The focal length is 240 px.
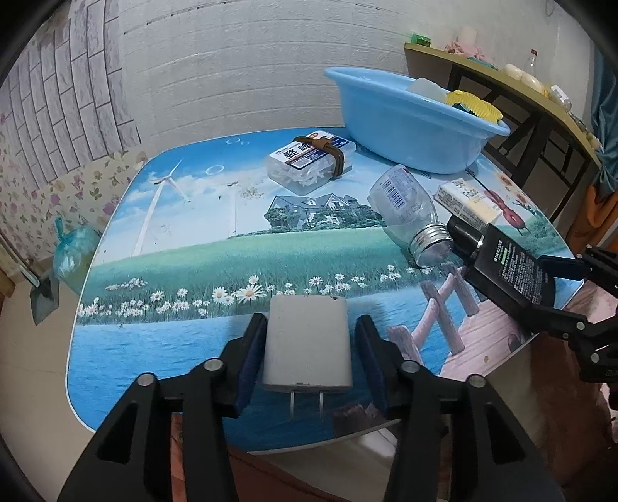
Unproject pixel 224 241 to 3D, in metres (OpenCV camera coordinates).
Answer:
(-0.064, -0.012, 0.169)

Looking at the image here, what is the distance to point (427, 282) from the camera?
0.151 metres

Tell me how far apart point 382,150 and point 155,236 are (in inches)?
9.85

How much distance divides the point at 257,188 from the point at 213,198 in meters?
0.043

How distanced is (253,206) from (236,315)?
0.100 meters

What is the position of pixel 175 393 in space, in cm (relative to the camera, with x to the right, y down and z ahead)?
(-4.7, 4.7, 6.4)

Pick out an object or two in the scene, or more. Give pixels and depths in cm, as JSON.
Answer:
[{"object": "white charger", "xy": [307, 340], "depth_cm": 10.0}, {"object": "blue basin", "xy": [406, 131], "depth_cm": 20.4}]

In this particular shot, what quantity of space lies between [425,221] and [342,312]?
0.091 metres

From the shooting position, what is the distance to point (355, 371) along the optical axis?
114 millimetres

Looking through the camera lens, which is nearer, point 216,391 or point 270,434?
point 216,391

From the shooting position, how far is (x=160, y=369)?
0.106m

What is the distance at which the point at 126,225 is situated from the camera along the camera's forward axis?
18.0 centimetres

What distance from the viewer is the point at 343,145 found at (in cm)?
21.0

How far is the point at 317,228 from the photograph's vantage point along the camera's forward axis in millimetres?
179

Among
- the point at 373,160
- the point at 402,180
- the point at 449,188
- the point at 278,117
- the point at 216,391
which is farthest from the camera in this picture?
the point at 278,117

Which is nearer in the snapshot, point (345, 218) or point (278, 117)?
point (345, 218)

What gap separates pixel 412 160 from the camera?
23.2 centimetres

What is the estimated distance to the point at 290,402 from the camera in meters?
0.103
